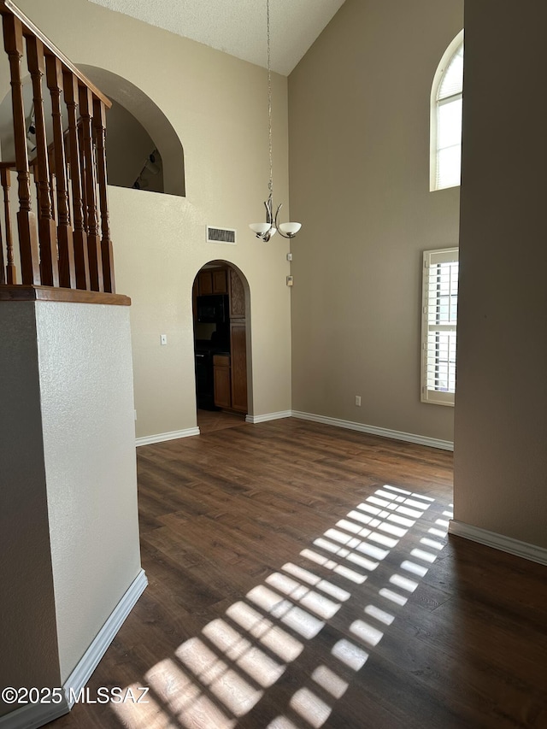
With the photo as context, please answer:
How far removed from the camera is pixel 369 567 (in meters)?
2.63

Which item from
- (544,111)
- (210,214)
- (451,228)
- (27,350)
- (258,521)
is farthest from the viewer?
(210,214)

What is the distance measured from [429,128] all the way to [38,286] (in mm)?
4487

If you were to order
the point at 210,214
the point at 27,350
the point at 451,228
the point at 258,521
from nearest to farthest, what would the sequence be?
1. the point at 27,350
2. the point at 258,521
3. the point at 451,228
4. the point at 210,214

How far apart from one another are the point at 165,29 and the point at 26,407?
5.20 m

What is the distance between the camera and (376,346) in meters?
5.44

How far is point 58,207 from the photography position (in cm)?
184

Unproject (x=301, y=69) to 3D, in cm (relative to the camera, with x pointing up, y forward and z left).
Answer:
(383, 606, -36)

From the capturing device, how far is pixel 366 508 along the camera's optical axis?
11.2 feet

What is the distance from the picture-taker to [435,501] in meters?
3.54

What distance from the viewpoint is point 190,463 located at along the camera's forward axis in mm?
4605

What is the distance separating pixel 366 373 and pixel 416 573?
3233 millimetres

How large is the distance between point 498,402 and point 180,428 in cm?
382

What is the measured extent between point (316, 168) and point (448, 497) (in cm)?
433

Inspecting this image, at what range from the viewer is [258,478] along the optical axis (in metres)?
4.14

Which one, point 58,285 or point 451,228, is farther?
point 451,228

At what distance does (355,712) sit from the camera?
166cm

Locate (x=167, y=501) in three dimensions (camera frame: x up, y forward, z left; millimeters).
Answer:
(-1071, 3652, 833)

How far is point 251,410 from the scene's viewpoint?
6.38 m

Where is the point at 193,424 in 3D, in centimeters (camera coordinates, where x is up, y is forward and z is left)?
(-74, 577, 99)

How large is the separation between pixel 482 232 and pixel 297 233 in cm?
379

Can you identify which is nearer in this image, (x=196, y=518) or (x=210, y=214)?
(x=196, y=518)

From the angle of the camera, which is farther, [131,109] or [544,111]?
[131,109]
